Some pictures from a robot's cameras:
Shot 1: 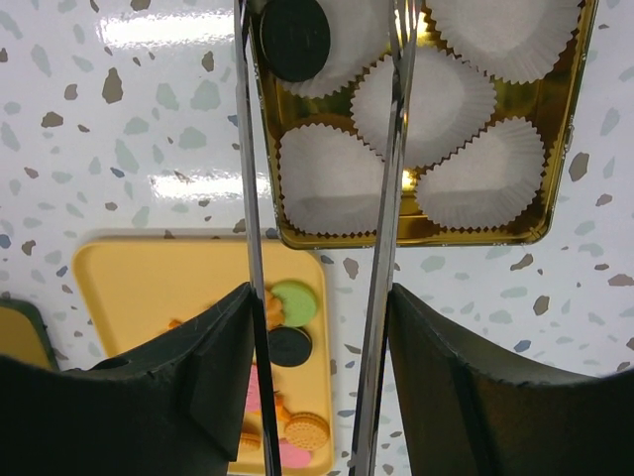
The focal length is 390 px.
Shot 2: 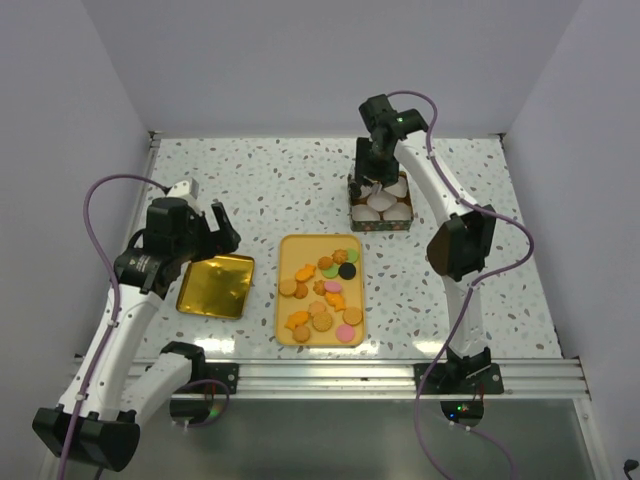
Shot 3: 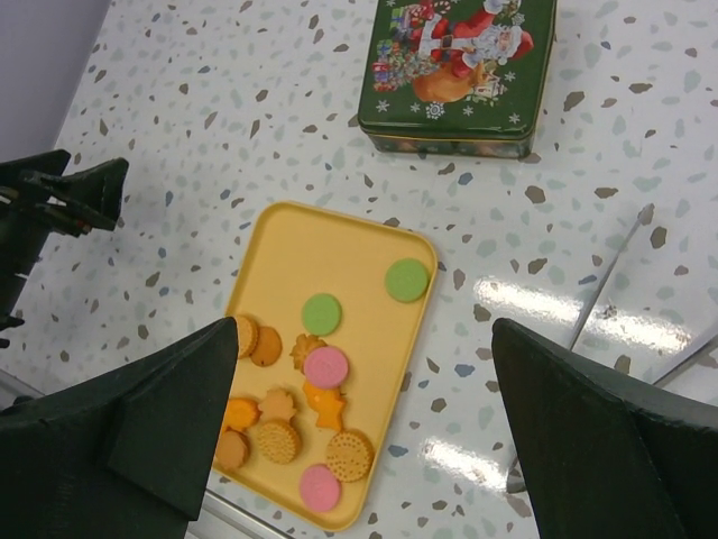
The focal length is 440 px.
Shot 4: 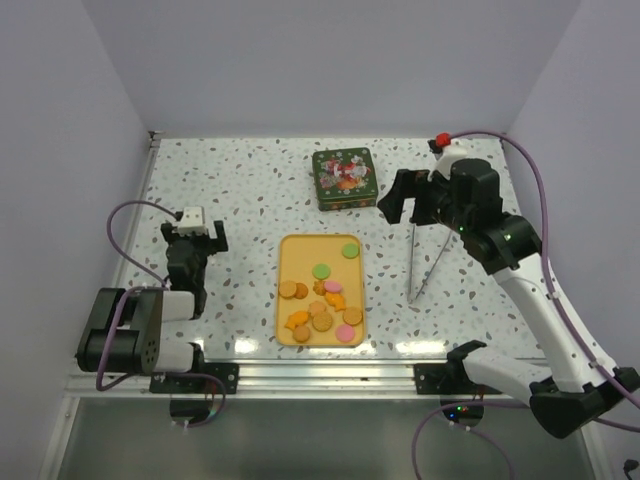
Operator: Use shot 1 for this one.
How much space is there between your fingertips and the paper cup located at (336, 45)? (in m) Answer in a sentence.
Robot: Distance is 0.152 m.
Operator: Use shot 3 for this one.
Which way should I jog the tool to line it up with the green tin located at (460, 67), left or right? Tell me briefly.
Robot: Right, as far as I can tell.
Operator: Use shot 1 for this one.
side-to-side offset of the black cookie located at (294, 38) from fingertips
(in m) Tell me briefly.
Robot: 0.016 m to the left, more or less.
